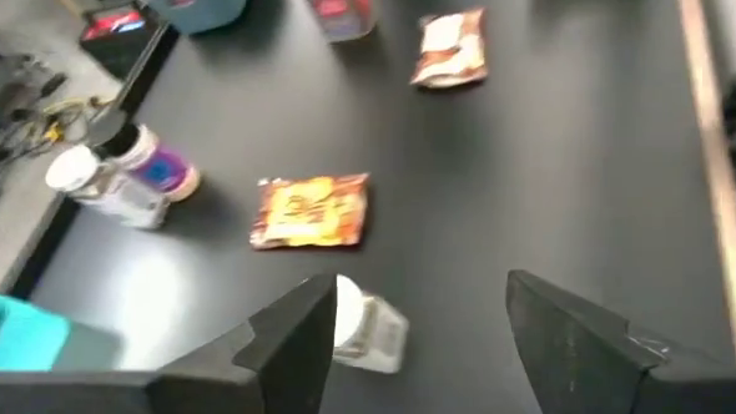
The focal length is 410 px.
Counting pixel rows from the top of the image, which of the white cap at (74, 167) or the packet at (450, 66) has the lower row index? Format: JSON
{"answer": "the packet"}
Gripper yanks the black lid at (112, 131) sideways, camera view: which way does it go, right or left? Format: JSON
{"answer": "right"}
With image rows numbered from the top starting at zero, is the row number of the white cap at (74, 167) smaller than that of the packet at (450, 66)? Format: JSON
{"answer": "no"}
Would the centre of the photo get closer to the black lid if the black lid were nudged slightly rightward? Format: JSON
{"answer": "yes"}
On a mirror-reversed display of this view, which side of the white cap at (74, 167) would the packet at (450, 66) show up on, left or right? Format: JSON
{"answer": "left"}
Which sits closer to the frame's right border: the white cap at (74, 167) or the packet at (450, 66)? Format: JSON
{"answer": "the packet"}
